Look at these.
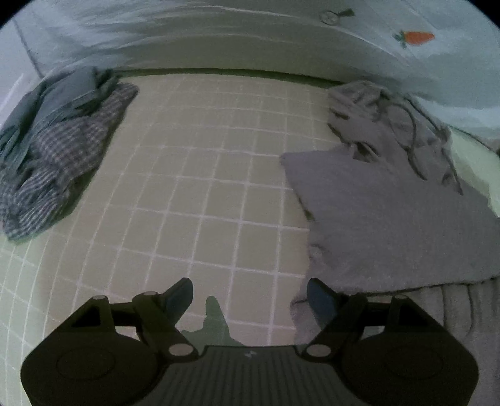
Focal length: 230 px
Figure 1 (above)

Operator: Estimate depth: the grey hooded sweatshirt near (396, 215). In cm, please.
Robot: 21.2 cm
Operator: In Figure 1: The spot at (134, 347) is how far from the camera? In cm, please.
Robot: 5.4 cm
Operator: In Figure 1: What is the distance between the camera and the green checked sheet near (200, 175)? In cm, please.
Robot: 24.4 cm
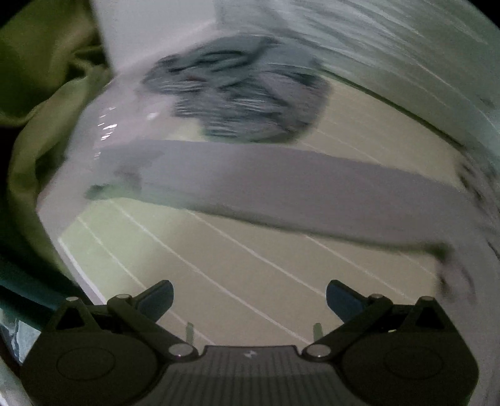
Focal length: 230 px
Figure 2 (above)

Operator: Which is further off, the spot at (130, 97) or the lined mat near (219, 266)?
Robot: the spot at (130, 97)
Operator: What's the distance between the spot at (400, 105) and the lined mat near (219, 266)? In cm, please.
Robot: 53.5 cm
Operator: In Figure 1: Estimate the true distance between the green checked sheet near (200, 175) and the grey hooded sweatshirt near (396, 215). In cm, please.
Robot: 21.7 cm
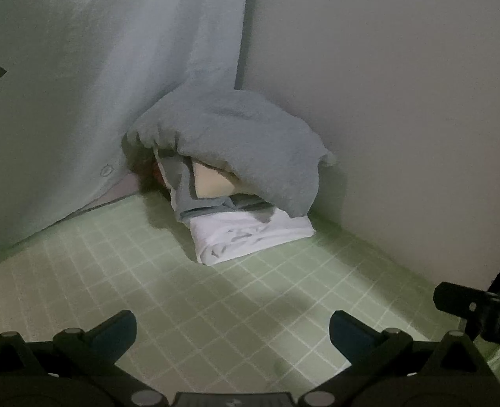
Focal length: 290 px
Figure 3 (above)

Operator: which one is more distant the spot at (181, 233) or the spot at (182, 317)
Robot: the spot at (181, 233)
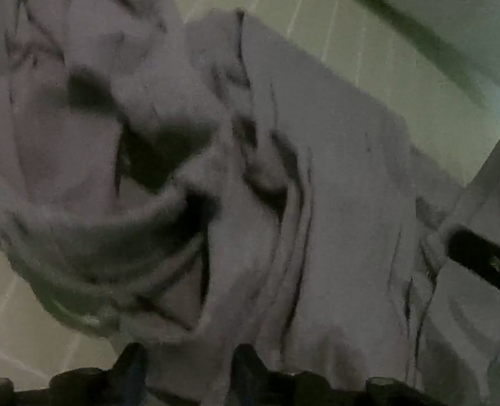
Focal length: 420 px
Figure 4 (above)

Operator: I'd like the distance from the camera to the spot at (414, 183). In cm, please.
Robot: 30.0 cm
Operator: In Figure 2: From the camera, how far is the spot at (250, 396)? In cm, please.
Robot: 4.2 cm
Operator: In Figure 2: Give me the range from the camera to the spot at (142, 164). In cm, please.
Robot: 28.3 cm
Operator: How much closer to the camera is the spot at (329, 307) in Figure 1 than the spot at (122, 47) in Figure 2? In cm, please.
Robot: 24.9 cm
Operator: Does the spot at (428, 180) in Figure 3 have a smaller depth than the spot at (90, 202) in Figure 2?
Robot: no
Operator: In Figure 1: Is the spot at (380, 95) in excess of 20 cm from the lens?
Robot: yes
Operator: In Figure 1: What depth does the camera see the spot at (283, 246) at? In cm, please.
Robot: 21.0 cm
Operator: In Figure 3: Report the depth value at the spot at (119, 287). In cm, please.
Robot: 37.9 cm
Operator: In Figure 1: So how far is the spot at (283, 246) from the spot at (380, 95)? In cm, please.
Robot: 32.8 cm
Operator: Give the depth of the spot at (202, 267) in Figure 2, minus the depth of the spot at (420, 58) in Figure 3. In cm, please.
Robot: -18.1 cm
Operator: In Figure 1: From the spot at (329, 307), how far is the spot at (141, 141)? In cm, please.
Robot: 29.2 cm
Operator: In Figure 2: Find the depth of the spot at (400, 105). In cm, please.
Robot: 40.4 cm
